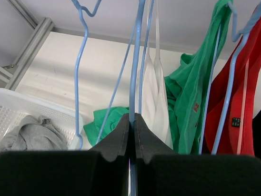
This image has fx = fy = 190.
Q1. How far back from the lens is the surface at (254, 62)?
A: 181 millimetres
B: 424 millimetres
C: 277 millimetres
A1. C

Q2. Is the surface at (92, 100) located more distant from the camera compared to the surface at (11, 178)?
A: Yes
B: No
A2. A

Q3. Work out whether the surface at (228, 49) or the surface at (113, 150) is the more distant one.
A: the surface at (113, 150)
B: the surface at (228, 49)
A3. B

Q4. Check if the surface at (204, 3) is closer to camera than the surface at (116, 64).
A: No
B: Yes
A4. B

